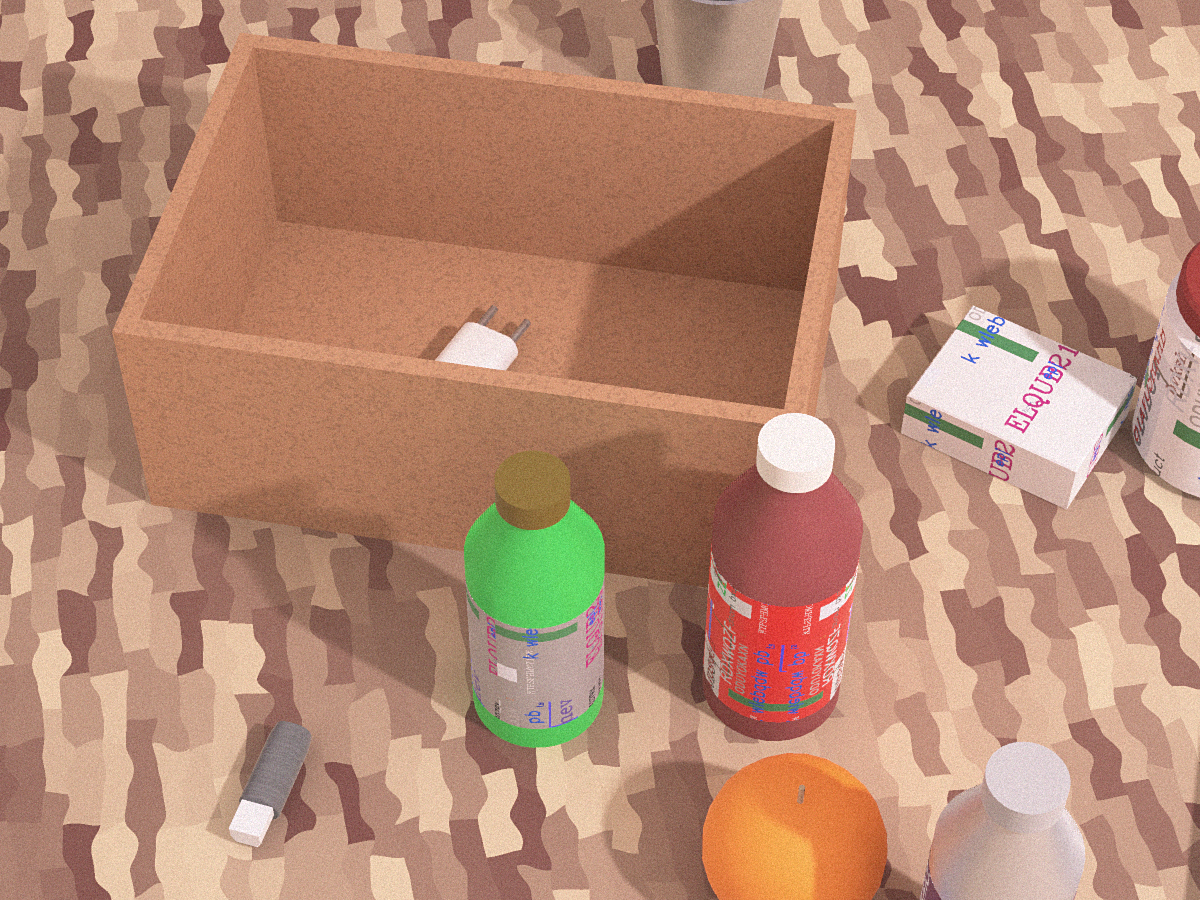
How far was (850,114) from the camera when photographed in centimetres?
111.2

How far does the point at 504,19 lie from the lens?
133.8 cm

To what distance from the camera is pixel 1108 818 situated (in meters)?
1.007

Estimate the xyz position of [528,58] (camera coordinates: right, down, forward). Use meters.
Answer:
(-0.040, -0.218, 1.317)

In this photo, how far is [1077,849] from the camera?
2.834 feet

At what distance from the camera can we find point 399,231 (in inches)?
48.02

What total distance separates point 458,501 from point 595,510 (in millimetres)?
63

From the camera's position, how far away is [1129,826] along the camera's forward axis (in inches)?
39.56

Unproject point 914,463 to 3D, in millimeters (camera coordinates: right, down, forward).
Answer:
(150, 6, 1132)

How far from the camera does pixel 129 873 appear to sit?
0.988 meters

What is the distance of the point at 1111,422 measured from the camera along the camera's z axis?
3.671ft

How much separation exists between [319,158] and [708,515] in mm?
296

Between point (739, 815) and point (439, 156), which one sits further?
point (439, 156)

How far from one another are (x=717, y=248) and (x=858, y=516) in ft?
0.872

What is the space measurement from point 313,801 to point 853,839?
0.775 feet

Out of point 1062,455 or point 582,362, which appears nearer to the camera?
point 1062,455

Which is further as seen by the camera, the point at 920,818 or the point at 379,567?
the point at 379,567
